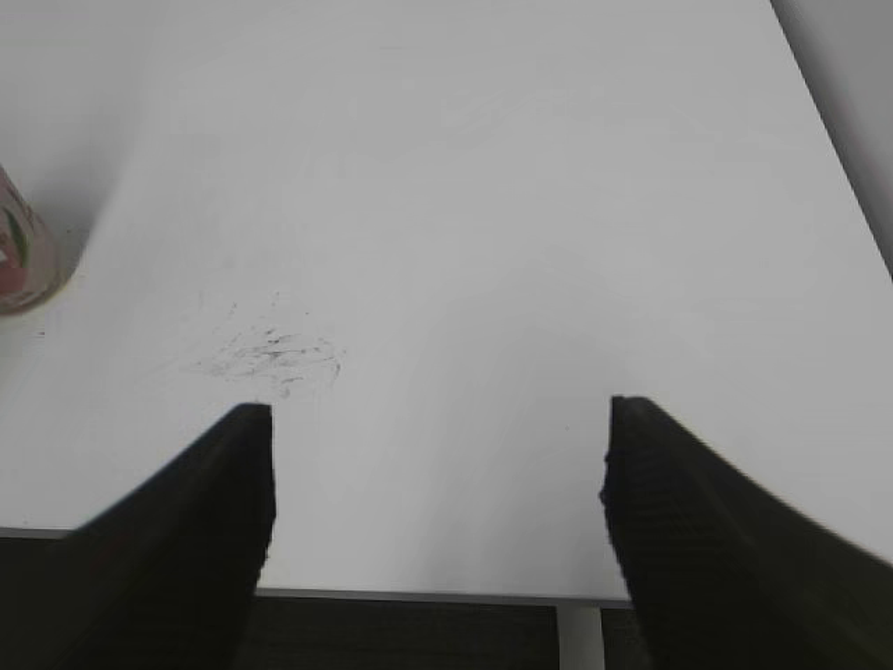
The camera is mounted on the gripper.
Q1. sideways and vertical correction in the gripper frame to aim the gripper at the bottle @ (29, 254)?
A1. Move the gripper 22.8 centimetres left and 6.0 centimetres down.

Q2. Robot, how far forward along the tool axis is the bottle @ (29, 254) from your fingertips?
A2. 27.4 centimetres along the approach axis.

